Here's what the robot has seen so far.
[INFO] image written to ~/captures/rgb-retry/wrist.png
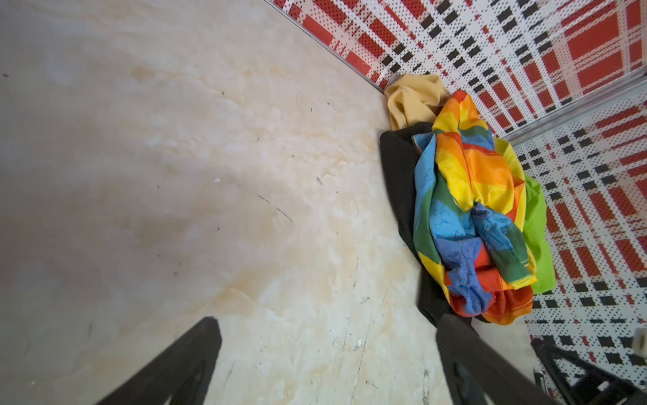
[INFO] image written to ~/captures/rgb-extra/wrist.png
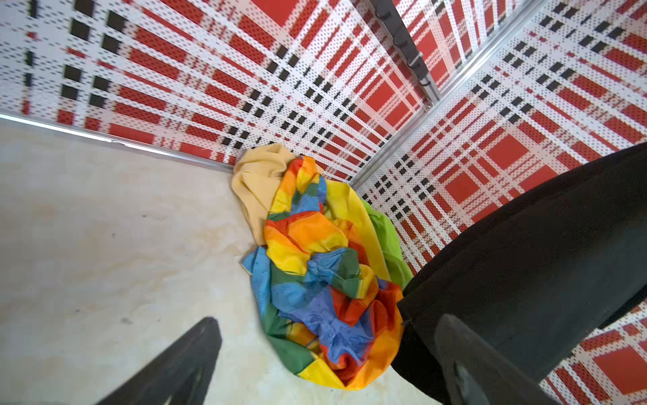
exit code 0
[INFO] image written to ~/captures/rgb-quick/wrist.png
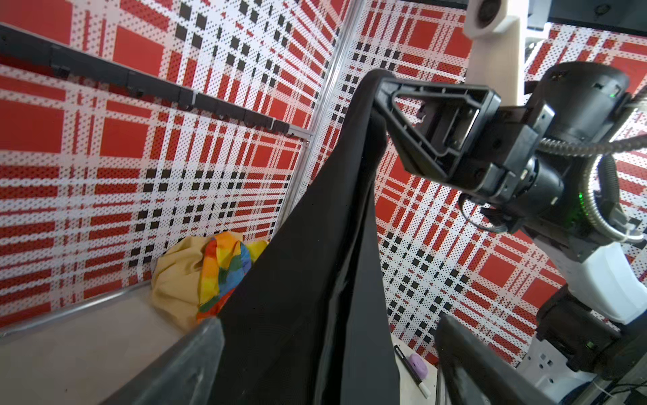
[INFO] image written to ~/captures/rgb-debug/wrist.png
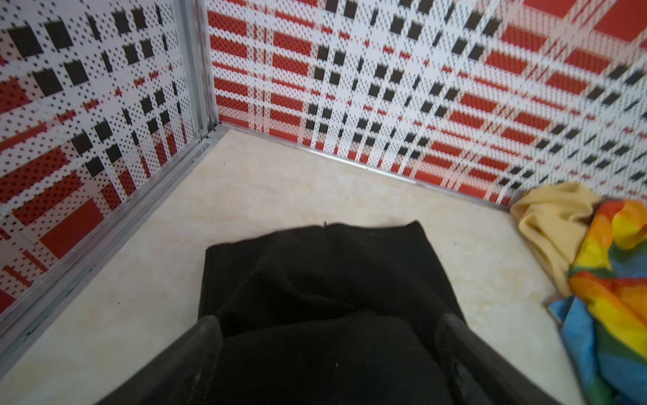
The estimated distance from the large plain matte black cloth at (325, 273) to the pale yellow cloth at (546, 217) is 46 cm.
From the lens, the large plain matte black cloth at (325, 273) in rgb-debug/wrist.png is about 29 cm away.
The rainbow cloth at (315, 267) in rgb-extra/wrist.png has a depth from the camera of 42 cm.
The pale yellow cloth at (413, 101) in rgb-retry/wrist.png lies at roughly 49 cm from the camera.
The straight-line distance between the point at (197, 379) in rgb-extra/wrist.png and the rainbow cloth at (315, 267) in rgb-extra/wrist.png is 34 cm.
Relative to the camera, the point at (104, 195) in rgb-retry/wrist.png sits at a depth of 16 cm.
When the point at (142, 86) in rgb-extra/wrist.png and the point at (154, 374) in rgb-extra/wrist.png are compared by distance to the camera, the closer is the point at (154, 374) in rgb-extra/wrist.png.
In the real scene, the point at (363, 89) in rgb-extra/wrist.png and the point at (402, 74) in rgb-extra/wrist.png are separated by 12 cm, point to point.
